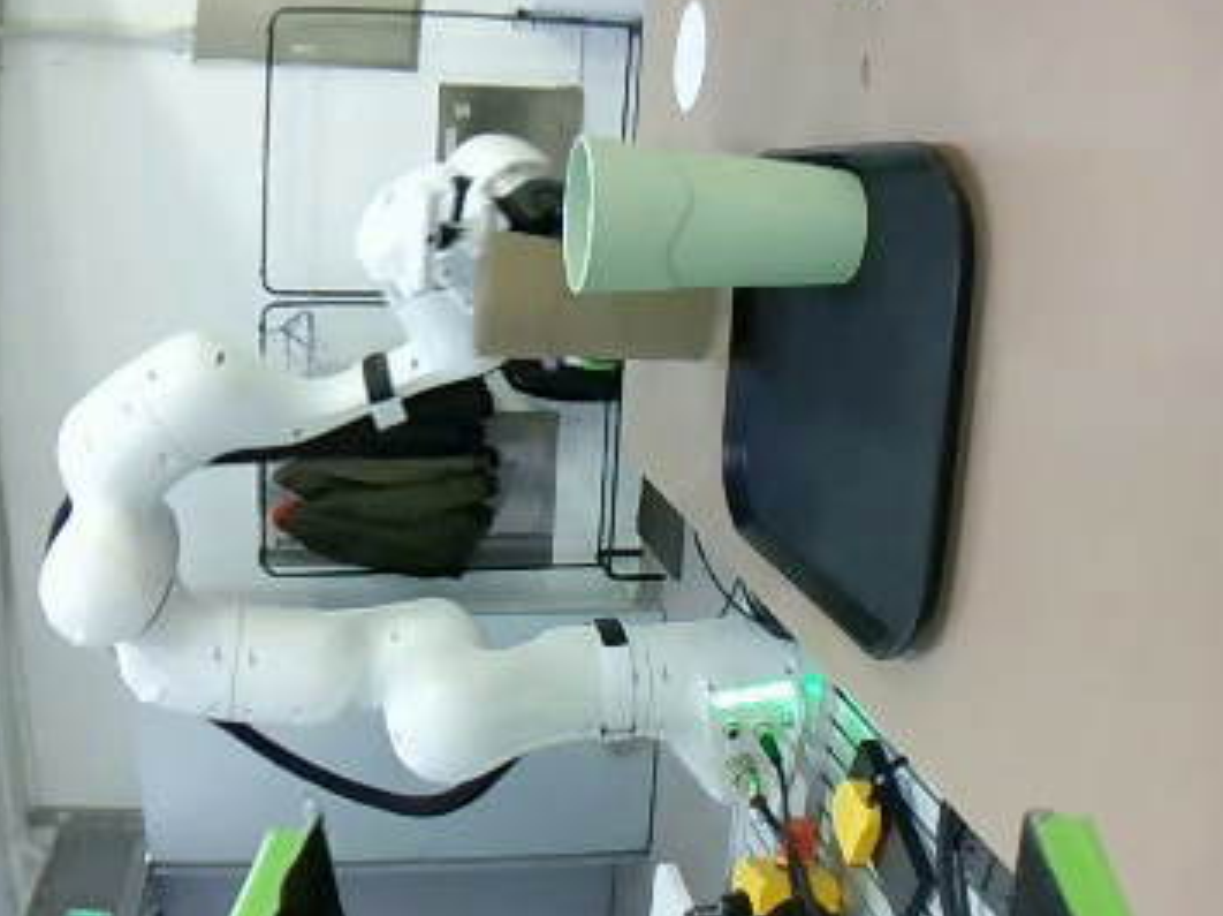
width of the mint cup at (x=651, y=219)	6.9 cm.
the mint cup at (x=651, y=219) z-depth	63.2 cm.
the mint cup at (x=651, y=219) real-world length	16.8 cm.
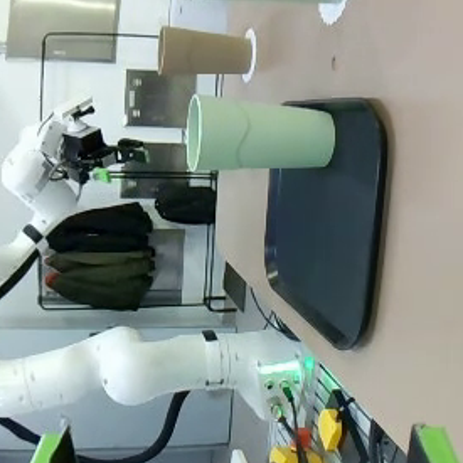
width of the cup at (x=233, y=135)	7.1 cm.
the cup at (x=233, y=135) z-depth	63.4 cm.
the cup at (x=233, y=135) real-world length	17.0 cm.
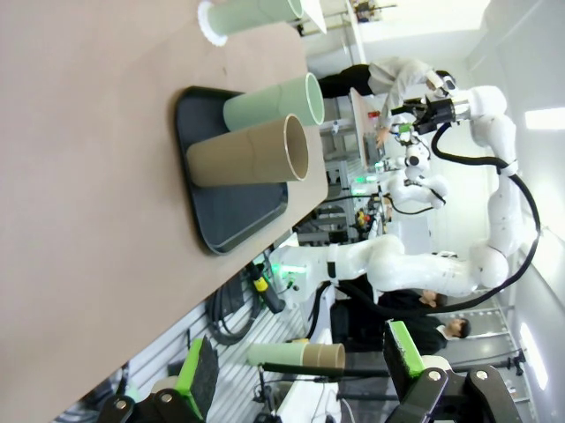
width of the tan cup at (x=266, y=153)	7.0 cm.
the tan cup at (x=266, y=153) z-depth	37.5 cm.
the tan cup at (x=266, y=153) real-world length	16.5 cm.
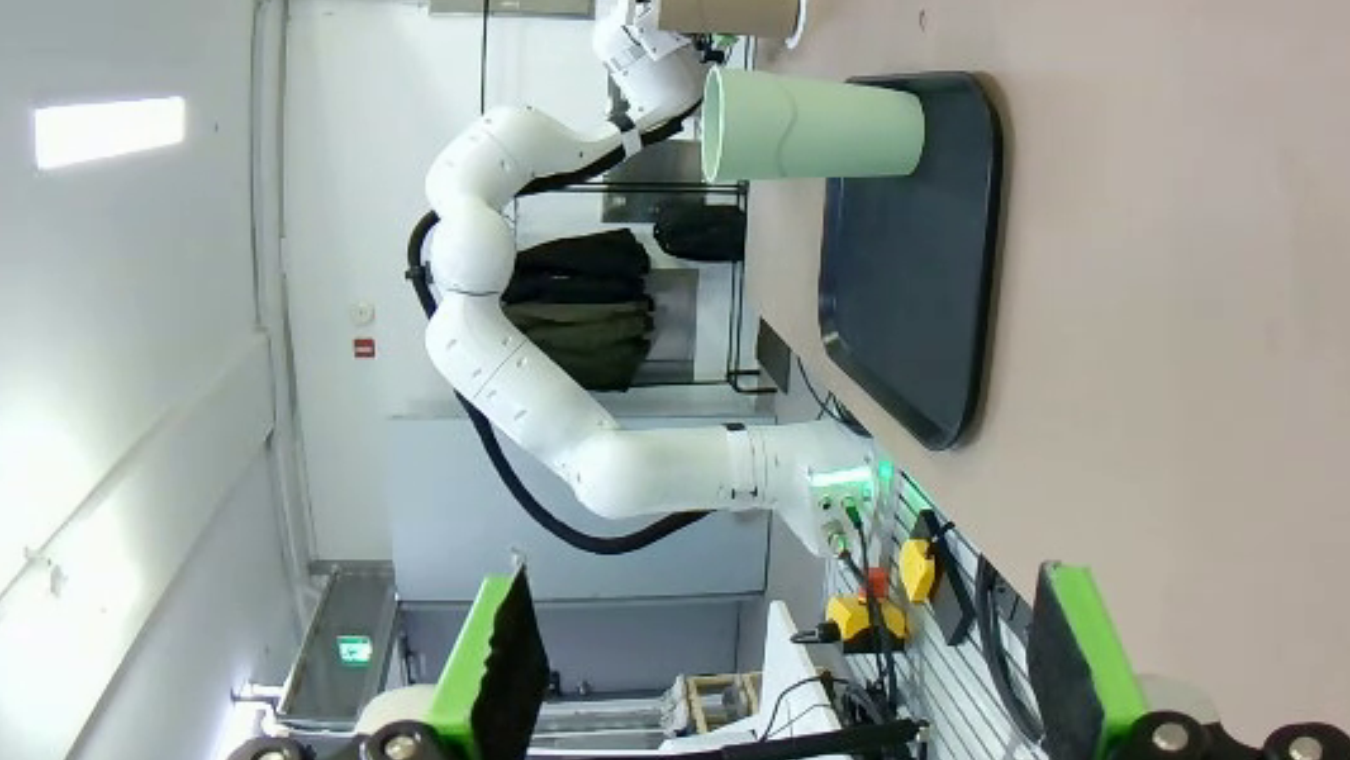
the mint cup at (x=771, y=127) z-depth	63.4 cm.
